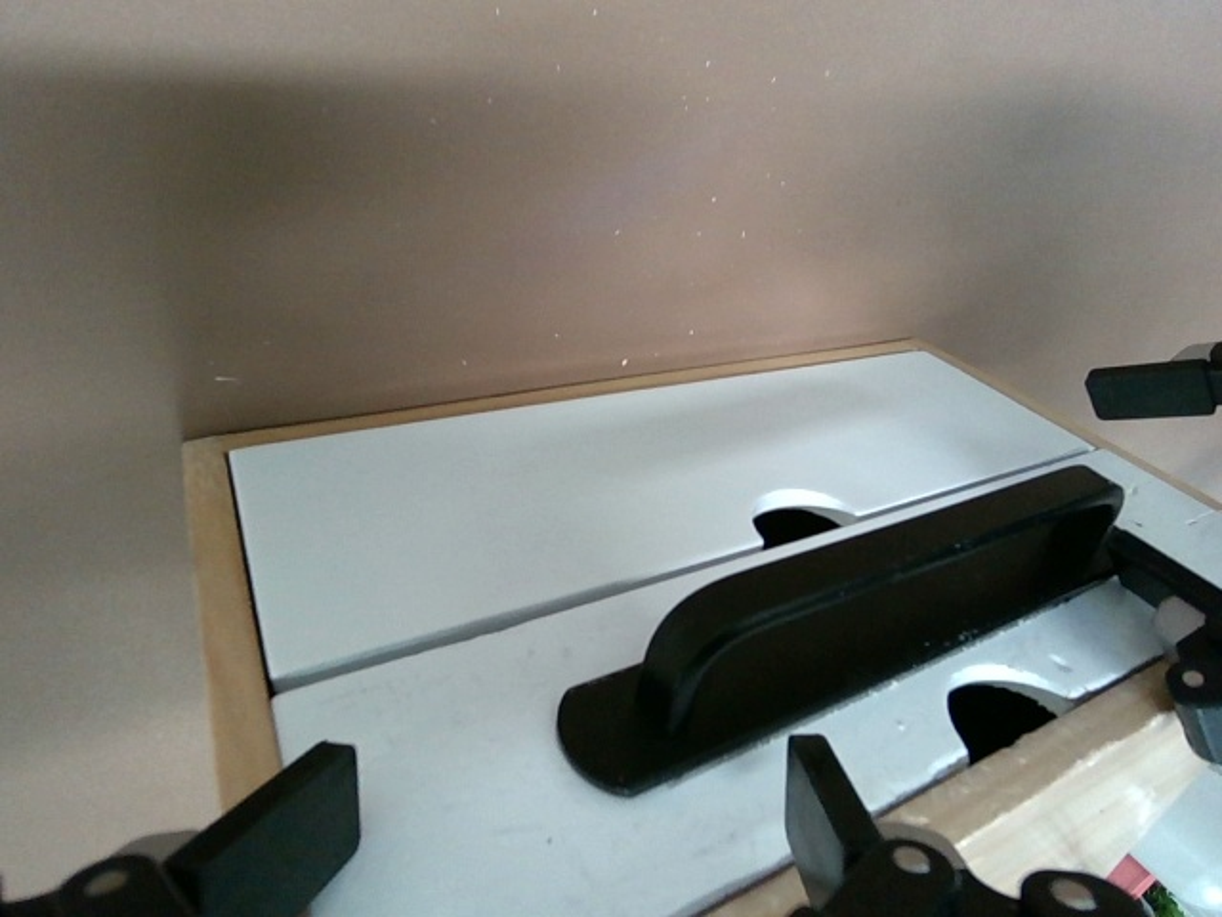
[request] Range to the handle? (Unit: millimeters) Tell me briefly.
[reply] 198 mm or so.
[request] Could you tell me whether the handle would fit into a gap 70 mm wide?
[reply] Yes.
